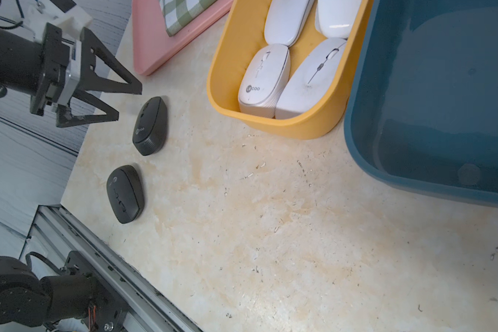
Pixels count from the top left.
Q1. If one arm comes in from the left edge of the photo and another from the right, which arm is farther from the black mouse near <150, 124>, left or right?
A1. Right

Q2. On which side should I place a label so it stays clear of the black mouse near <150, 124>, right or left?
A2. Right

